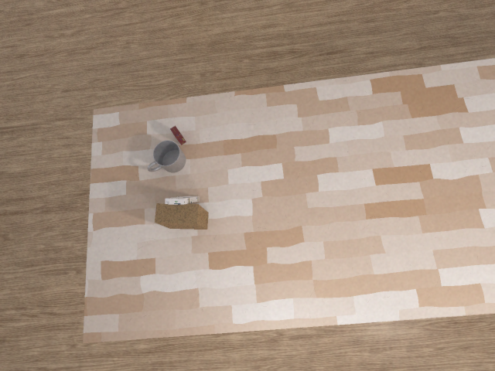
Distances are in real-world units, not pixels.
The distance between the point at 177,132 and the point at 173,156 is 0.083 m.
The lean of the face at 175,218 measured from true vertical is 90°.
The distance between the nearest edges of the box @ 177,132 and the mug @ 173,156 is 0.016 m.
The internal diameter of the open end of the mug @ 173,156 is 0.076 m.
